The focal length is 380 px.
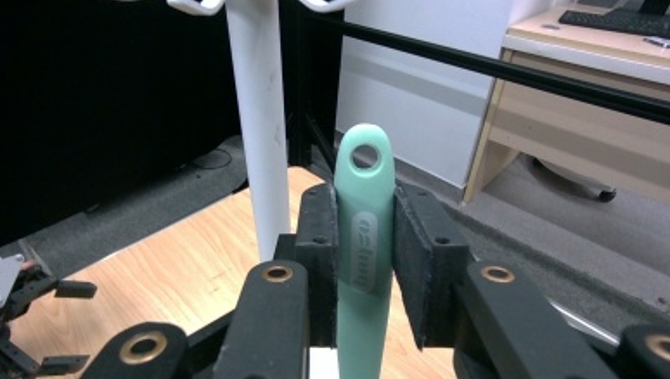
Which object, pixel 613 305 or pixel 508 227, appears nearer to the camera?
pixel 613 305

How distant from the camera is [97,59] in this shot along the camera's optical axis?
1192 millimetres

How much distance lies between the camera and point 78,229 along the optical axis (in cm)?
145.0

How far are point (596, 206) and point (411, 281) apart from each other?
1991 mm

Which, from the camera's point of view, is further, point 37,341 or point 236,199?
point 236,199

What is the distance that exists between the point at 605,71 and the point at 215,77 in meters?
1.390

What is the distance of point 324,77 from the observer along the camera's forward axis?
1766mm

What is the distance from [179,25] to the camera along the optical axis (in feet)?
4.432

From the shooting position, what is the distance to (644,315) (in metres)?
1.236

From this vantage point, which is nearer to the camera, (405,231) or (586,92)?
(405,231)

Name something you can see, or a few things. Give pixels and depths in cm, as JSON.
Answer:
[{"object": "black crossbar", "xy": [520, 68], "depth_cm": 98.3}, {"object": "pole", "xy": [260, 113], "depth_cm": 15.2}, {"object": "spatula handle", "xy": [364, 234], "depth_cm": 10.8}, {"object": "desk", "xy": [596, 137], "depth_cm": 123.9}]

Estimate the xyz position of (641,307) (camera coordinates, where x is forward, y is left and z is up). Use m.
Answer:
(1.264, -1.030, -0.396)

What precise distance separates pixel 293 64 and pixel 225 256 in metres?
1.104

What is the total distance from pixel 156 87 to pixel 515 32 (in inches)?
50.37

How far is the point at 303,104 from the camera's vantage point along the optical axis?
157.0cm

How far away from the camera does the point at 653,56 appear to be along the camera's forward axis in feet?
3.424

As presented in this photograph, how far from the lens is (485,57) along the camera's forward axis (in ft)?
3.463

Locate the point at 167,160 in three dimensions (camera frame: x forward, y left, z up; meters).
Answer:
(1.582, 0.710, 0.124)
